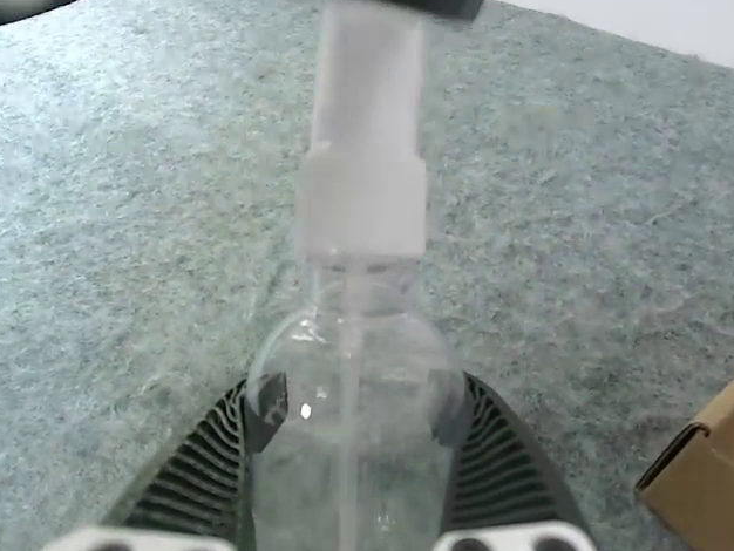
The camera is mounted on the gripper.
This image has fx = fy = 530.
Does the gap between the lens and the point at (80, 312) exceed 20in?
no
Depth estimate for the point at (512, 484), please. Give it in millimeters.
about 89mm
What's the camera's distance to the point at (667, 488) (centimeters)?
about 15.9cm
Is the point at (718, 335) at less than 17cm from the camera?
no
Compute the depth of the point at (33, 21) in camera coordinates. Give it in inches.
about 18.9in
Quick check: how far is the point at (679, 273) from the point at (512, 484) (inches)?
about 7.6in
